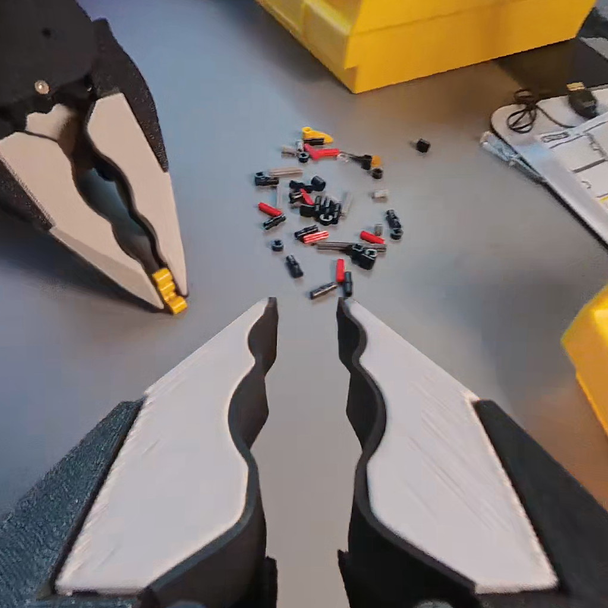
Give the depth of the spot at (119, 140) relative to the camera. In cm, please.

24.6

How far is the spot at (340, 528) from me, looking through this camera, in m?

0.197

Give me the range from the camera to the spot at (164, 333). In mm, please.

256

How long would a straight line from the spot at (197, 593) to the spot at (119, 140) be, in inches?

9.1

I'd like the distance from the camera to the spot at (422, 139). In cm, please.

38.4

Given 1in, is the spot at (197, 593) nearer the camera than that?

nope

